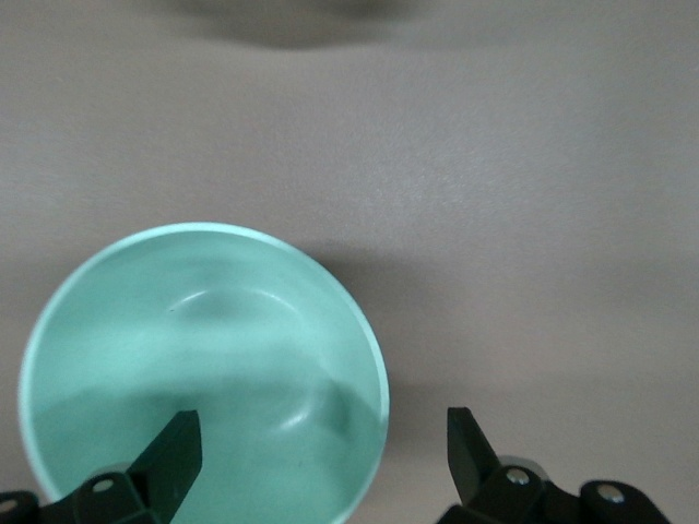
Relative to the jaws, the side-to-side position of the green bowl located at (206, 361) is 6 centimetres to the left.
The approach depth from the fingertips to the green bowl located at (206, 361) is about 4 centimetres.
